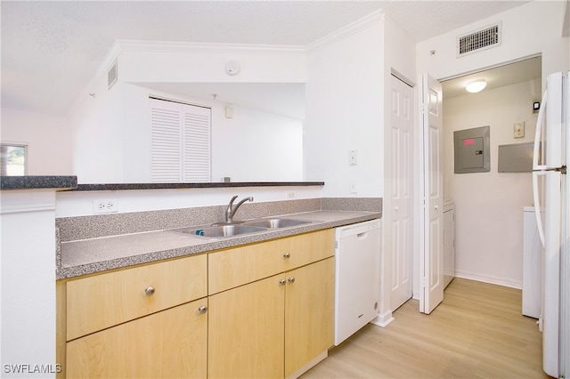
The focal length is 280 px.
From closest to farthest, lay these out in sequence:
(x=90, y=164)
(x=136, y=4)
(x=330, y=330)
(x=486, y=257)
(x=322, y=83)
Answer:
(x=330, y=330), (x=136, y=4), (x=322, y=83), (x=486, y=257), (x=90, y=164)

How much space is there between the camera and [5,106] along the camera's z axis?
16.2 ft

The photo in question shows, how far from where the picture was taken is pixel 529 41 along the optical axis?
218 centimetres

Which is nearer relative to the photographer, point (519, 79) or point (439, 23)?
point (439, 23)

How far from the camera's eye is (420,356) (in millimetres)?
1760

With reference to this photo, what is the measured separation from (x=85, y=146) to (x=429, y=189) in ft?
16.0

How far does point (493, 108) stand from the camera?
3162 millimetres

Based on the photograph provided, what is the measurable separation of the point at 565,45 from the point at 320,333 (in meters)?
2.70

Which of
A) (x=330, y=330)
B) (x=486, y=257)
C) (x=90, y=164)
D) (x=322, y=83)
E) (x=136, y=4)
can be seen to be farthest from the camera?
(x=90, y=164)

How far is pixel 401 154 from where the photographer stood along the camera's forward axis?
8.13 ft

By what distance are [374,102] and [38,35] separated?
315 centimetres

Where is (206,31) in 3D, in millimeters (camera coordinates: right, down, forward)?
(-716, -1437, 2512)

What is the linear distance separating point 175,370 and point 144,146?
253cm

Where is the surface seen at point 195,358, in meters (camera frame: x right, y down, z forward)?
(-0.35, 0.66, 1.07)

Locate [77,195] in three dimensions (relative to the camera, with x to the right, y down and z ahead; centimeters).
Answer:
(-95, 3, 126)

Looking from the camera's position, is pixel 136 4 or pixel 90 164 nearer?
pixel 136 4

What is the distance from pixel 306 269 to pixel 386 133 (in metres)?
1.30

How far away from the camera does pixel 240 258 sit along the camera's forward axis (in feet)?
4.06

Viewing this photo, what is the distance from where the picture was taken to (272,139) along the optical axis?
4688mm

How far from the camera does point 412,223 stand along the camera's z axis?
2.69m

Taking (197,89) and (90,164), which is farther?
(90,164)

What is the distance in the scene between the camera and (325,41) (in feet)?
8.42

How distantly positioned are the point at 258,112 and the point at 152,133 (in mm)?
1776
